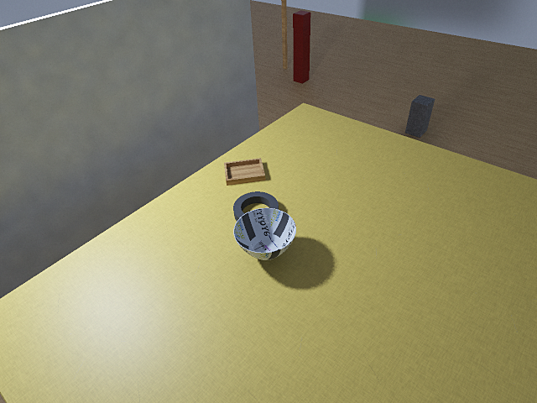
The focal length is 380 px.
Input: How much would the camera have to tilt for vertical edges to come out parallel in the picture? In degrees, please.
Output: 41
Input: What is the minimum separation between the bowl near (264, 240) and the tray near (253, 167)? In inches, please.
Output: 8.0
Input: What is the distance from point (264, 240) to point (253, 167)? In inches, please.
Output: 11.9
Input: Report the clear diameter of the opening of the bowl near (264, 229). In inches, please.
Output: 5.3
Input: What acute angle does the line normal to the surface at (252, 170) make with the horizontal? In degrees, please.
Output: 90
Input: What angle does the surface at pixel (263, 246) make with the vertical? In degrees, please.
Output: 90
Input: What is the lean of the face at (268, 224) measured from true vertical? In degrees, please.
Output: 31
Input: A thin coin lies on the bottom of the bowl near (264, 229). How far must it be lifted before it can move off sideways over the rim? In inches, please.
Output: 2.7
